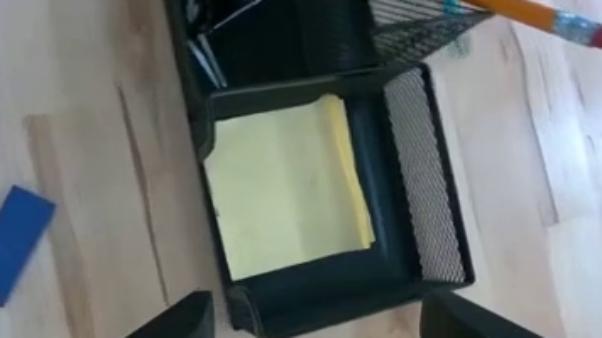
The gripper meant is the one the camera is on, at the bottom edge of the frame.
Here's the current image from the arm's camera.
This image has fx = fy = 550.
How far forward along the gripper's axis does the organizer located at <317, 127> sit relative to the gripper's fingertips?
183 millimeters
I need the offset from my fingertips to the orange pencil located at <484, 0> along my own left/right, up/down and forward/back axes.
right 56 millimeters, up 62 millimeters and forward 98 millimeters
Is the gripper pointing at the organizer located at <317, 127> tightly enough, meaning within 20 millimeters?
yes
